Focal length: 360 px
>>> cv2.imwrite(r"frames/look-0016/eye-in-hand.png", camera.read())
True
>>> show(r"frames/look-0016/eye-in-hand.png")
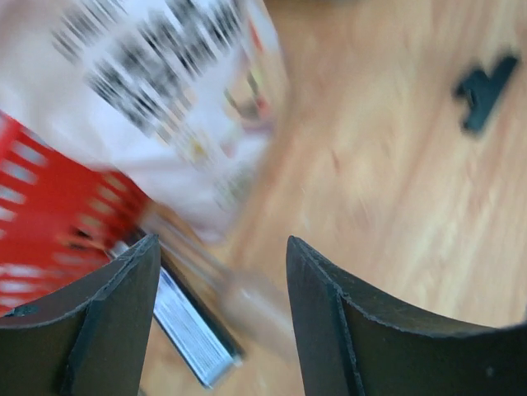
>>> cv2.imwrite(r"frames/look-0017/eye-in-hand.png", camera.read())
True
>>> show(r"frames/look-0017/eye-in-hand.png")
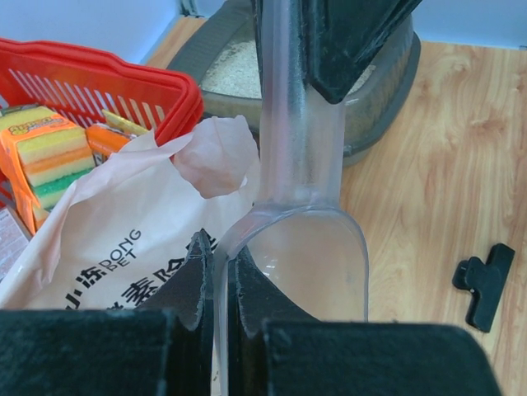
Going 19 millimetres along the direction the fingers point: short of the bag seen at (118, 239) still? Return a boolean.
true
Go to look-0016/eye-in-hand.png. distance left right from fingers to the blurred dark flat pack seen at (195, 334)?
Close to 28 millimetres to the left.
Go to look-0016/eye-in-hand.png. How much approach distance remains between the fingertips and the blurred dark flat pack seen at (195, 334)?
Roughly 38 millimetres.
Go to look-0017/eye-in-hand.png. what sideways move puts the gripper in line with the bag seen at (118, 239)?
I'd say 64 millimetres to the left.
